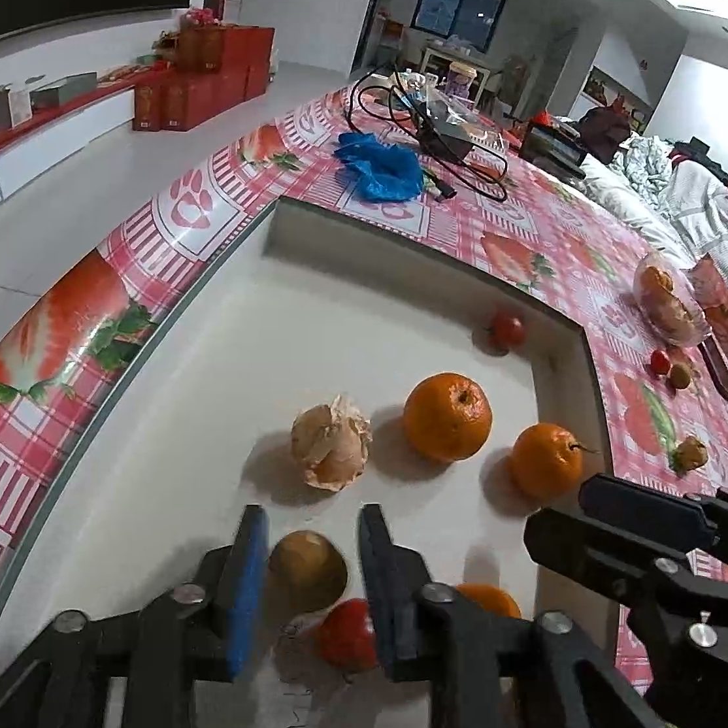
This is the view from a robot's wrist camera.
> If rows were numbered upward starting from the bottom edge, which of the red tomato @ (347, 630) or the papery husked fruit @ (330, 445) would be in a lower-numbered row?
The red tomato
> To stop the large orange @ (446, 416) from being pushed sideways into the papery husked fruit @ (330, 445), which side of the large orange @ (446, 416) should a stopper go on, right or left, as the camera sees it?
Left
